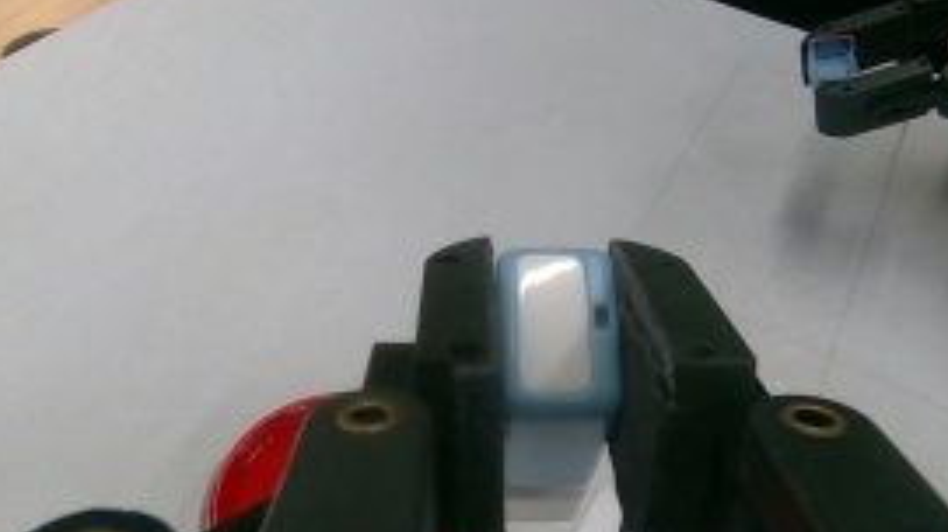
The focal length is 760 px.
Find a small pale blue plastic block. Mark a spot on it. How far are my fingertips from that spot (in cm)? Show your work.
Where the fingertips would meet: pixel (530, 345), depth ≈ 10.8 cm
Small pale blue plastic block: pixel (554, 281), depth ≈ 10.5 cm
Ahead = object depth − fingertip depth = 10.5 − 10.8 = -0.3 cm
Right of the fingertips ≈ 0.3 cm
Down from the fingertips ≈ -0.9 cm
Straight-line distance = √(ahead² + right² + down²) = √((-0.3)² + 0.3² + (-0.9)²) = 1.0 cm
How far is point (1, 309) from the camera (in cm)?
26.4
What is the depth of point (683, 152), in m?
0.365
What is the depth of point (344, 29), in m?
0.392
